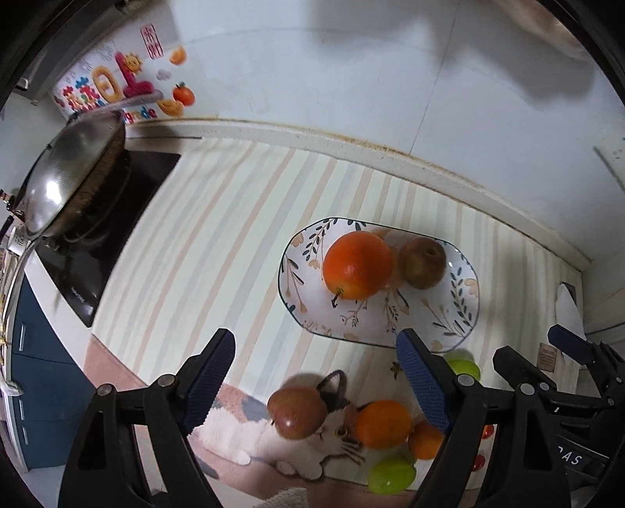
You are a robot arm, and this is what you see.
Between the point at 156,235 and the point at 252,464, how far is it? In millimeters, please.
approx 390 mm
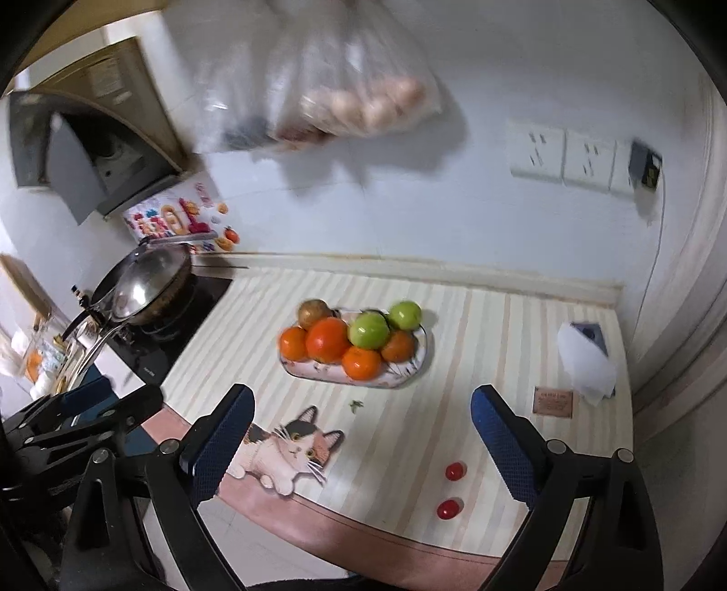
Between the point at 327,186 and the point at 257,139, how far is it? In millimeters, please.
approx 187 mm
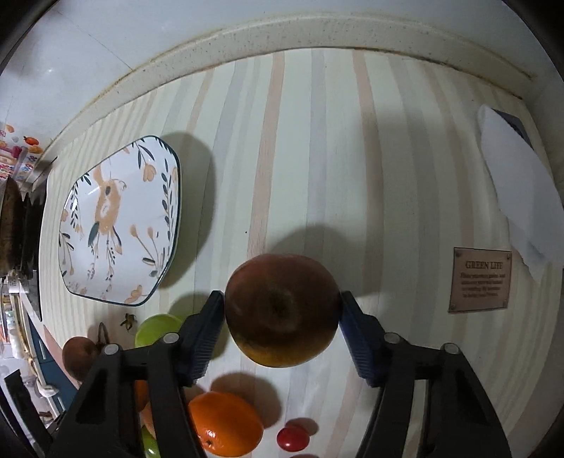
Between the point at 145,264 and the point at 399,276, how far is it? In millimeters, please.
approx 205 mm
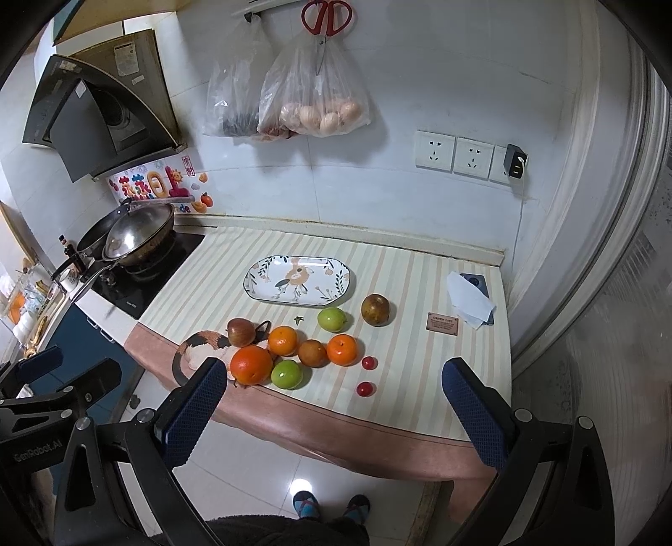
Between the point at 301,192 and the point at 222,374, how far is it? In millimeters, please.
approx 672 mm
